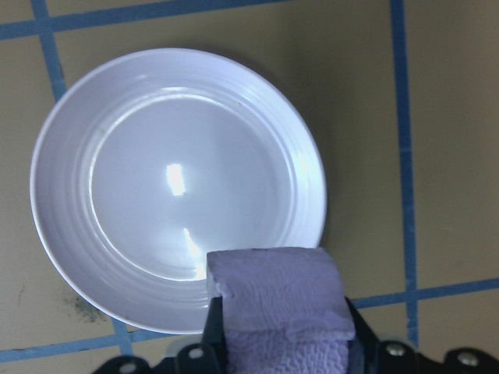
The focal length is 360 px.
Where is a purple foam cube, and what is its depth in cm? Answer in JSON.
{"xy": [278, 307], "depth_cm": 13.6}
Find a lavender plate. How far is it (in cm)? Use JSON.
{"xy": [178, 187], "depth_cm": 26.5}
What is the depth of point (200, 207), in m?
0.269
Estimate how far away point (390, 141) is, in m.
0.268
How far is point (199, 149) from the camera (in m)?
0.259
